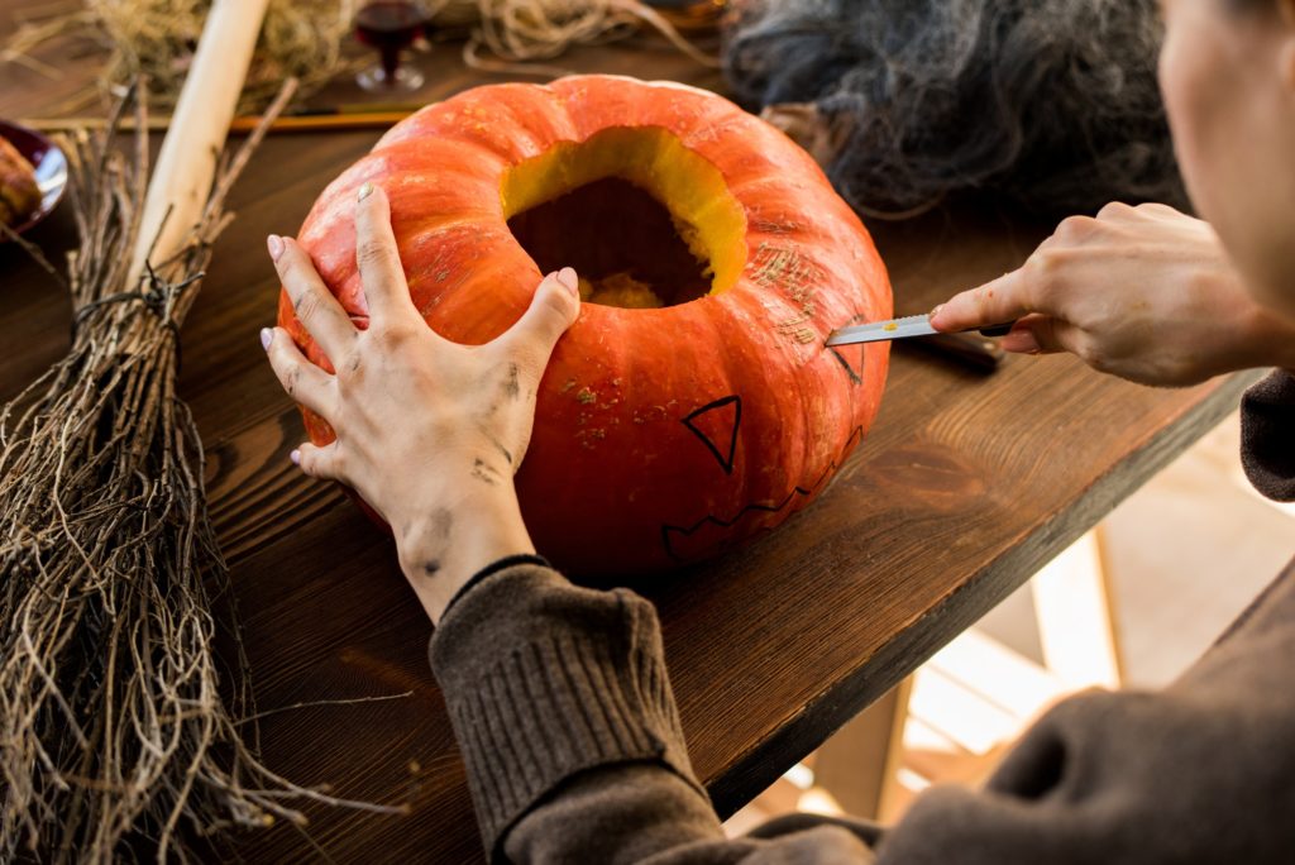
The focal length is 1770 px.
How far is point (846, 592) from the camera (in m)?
0.979
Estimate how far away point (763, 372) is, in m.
0.914
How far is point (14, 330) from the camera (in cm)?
115.0
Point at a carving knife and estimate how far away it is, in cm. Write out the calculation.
Pixel: (903, 330)
Edges: (827, 337), (1016, 323)
Apparent size = √((1016 - 827)² + (337 - 323)²) = 190 px
True size ≈ 9.8 cm
Depth = focal length · true size / apparent size = 1770 · 9.8 / 190 = 91.3 cm
